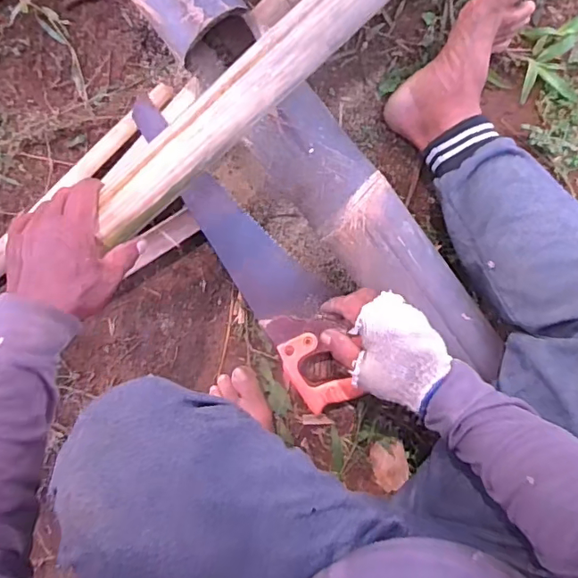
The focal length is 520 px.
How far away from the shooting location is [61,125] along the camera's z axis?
69.7 cm

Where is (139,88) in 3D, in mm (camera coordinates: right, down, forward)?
(-205, -275, 709)

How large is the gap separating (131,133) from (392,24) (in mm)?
378

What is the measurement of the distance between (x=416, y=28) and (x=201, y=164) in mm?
404

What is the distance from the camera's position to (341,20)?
46.9cm

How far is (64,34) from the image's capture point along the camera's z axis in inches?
27.80

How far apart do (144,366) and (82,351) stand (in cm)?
8.7

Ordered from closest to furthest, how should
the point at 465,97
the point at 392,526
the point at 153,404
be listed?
the point at 153,404
the point at 392,526
the point at 465,97

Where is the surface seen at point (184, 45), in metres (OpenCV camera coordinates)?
(-0.116, -0.268, 0.569)

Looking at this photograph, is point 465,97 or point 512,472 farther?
point 465,97

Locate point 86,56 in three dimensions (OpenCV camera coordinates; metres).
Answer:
(-0.280, -0.321, 0.713)

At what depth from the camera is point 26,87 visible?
0.712 m

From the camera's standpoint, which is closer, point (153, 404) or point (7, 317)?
point (153, 404)

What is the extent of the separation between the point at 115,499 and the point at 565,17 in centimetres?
78.4

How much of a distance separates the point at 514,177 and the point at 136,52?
1.717 feet

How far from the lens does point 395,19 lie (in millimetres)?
696

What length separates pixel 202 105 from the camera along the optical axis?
0.469 m

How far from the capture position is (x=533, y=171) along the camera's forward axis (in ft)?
1.911

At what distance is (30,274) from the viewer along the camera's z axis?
43.7 centimetres

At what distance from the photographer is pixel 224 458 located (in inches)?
13.09

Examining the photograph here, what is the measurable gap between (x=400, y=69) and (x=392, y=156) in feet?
0.371

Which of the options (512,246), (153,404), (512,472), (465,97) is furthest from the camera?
(465,97)

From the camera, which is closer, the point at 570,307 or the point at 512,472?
the point at 512,472
